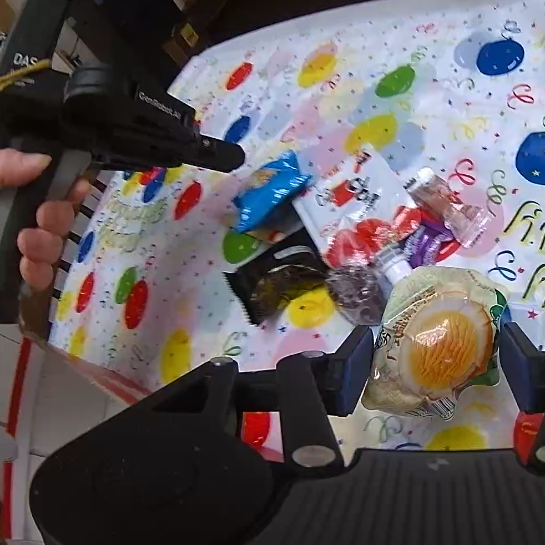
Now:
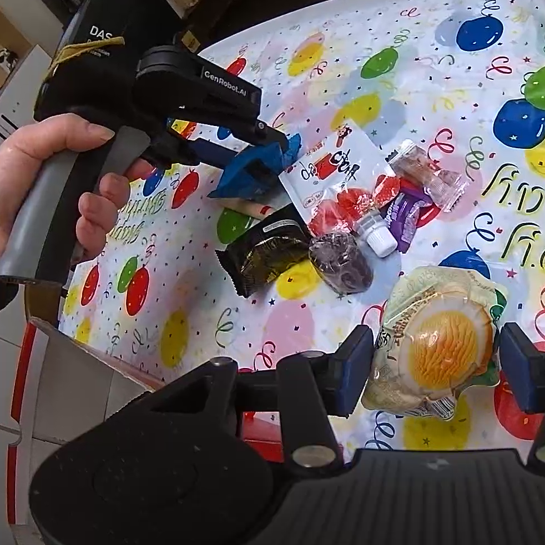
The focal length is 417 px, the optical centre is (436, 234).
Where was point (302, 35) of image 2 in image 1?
[313, 44]
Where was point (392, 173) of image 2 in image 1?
[412, 204]
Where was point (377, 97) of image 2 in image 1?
[393, 119]
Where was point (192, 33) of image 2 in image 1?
[191, 26]
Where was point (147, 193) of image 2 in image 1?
[146, 200]
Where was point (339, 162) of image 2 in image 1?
[357, 189]
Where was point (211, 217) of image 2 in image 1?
[215, 233]
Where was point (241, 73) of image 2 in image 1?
[248, 79]
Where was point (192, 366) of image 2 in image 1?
hidden
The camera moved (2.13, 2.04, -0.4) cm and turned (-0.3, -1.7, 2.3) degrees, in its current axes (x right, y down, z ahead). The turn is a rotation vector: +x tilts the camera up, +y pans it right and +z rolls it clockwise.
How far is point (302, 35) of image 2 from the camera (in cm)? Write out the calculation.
Match in image 1: (313, 44)
Lens distortion: too large to triangulate
Depth ≈ 44.2 cm
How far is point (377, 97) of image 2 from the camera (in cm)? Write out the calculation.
Match in image 1: (393, 119)
Lens distortion: too large to triangulate
Depth ≈ 34.0 cm
